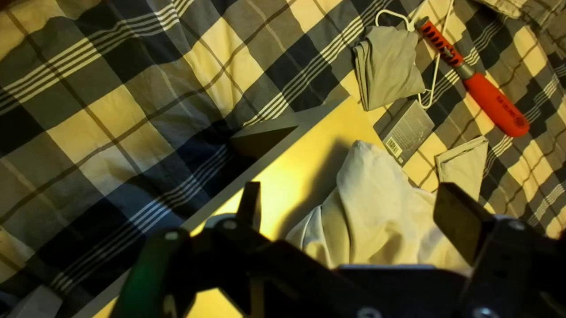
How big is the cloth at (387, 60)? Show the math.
Physical size ≈ 20.0 cm
Edge pixels: (383, 26), (392, 101)
Size in the image = √((392 − 383)² + (101 − 26)²) = 76 px
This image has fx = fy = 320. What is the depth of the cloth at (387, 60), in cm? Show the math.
Distance = focal length × physical size / size in the image = 320 × 20.0 / 76 = 84.2 cm
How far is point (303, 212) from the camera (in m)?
0.340
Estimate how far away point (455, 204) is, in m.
0.140
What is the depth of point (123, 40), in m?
0.602
